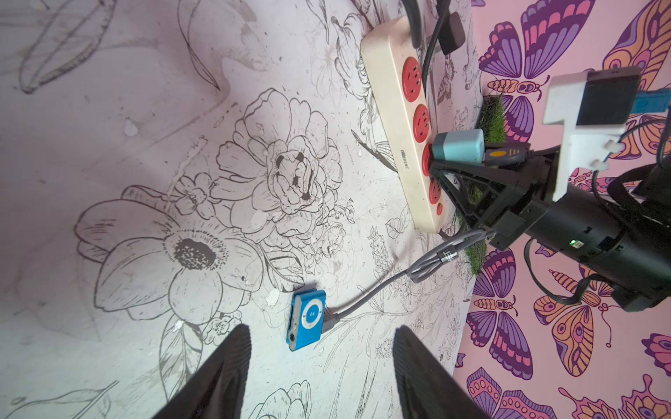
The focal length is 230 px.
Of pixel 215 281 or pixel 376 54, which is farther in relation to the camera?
pixel 376 54

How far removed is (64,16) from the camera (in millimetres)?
89

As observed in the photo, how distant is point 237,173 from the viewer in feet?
0.473

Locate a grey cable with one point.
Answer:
[366, 295]

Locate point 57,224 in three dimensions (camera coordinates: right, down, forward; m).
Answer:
(-0.107, 0.007, 0.094)

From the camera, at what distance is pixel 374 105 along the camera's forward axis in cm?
23.5

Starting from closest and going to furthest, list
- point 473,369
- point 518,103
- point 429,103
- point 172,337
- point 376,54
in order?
point 172,337
point 376,54
point 429,103
point 518,103
point 473,369

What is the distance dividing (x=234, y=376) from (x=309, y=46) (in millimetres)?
188

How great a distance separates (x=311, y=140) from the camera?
182mm

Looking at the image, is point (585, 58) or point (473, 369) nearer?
point (585, 58)

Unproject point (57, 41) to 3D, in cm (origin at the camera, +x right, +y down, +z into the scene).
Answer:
(-10.1, -5.8, 8.8)

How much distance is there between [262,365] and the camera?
0.174 m

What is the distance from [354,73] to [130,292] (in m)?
0.213

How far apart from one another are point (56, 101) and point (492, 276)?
36.35 inches

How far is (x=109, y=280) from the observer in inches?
4.21

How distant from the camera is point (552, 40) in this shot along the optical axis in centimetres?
42.9

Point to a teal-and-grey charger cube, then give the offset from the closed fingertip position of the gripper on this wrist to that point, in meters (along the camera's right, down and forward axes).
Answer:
[458, 151], offset (0.143, -0.105, 0.155)

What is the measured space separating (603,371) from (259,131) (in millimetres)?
858

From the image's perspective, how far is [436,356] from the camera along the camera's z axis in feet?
1.637
